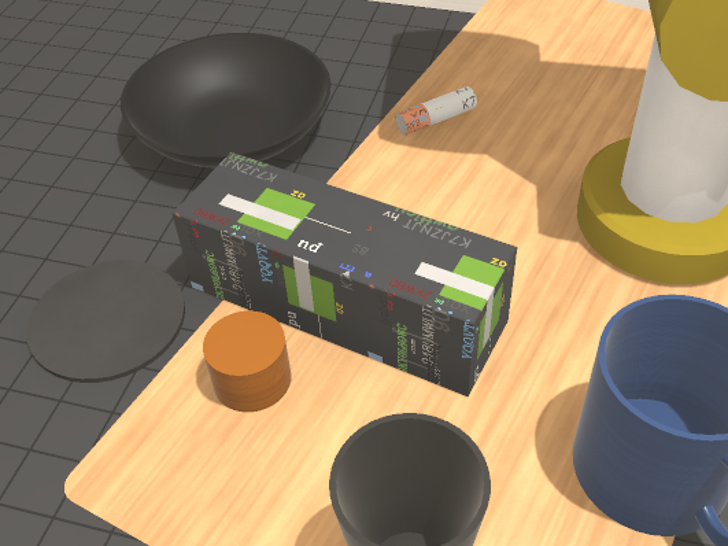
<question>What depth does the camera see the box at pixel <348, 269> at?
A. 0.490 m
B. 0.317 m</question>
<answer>A</answer>
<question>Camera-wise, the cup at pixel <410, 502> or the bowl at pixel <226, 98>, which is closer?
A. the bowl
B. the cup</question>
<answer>B</answer>
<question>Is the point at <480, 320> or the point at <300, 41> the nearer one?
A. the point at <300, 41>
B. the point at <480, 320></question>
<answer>B</answer>
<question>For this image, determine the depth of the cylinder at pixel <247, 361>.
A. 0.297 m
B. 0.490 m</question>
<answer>B</answer>
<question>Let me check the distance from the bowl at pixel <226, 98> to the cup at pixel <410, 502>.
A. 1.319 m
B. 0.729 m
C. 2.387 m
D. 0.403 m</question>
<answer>D</answer>
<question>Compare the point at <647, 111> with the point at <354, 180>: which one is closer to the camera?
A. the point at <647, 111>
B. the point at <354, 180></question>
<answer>A</answer>
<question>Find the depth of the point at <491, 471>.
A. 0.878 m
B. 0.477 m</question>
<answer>B</answer>
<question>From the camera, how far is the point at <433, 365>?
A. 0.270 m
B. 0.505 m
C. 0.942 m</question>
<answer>B</answer>
